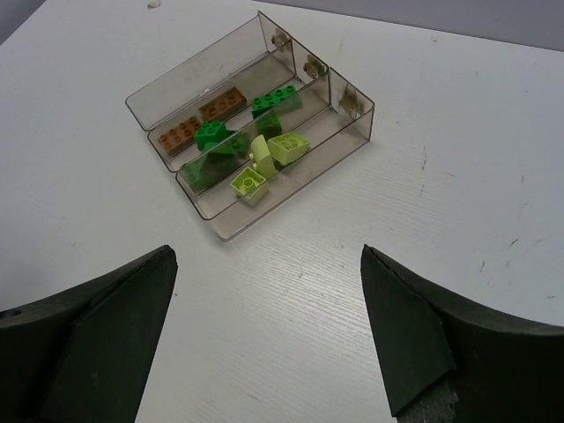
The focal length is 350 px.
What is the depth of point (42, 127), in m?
0.550
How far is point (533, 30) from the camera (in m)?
0.450
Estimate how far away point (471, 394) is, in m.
0.066
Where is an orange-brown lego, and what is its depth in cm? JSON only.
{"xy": [230, 103], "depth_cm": 48.6}
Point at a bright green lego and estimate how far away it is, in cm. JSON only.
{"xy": [249, 185], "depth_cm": 42.1}
